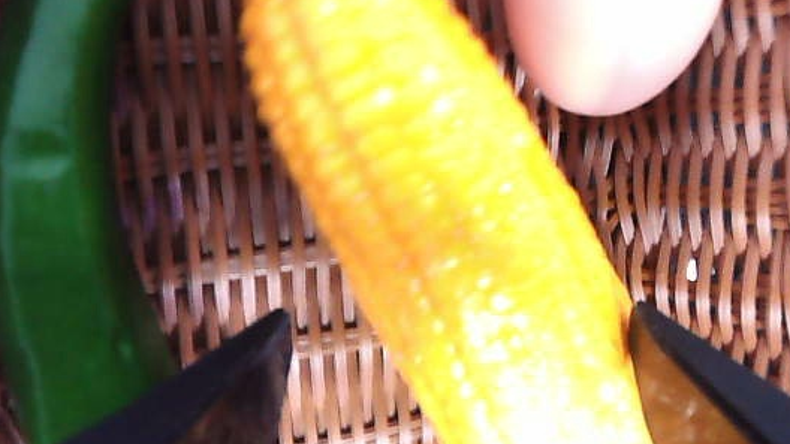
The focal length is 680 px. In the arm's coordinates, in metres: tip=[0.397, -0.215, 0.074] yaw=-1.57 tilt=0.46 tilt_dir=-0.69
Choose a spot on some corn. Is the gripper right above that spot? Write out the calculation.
Corn: pixel (451, 251)
Where the gripper would land: (467, 323)
Gap right in the picture ≈ -0.007 m
Gap up in the picture ≈ 0.016 m
Picture right, in the arm's axes = (cos(yaw), sin(yaw)) = (cos(-1.57), sin(-1.57)) = (0.001, -1.000)
Picture up, in the arm's axes = (-sin(yaw), cos(yaw)) = (1.000, 0.001)
Move = gap right · picture right + gap up · picture up = -0.007 · (0.001, -1.000) + 0.016 · (1.000, 0.001) = (0.016, 0.007) m
Goal = tip + move = (0.397, -0.215) + (0.016, 0.007) = (0.413, -0.208) m
Length of the move = √(0.016² + 0.007²) = 0.017 m
Lined up (within 0.02 m)? 0.017 < 0.02, so yes
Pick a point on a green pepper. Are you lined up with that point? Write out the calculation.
Green pepper: pixel (47, 190)
Where the gripper would land: (467, 323)
Gap right in the picture ≈ -0.069 m
Gap up in the picture ≈ 0.026 m
Picture right, in the arm's axes = (cos(yaw), sin(yaw)) = (cos(-1.57), sin(-1.57)) = (0.001, -1.000)
Picture up, in the arm's axes = (-sin(yaw), cos(yaw)) = (1.000, 0.001)
Move = gap right · picture right + gap up · picture up = -0.069 · (0.001, -1.000) + 0.026 · (1.000, 0.001) = (0.026, 0.069) m
Goal = tip + move = (0.397, -0.215) + (0.026, 0.069) = (0.423, -0.146) m
Length of the move = √(0.026² + 0.069²) = 0.074 m
Lined up (within 0.02 m)? 0.074 ≥ 0.02, so no
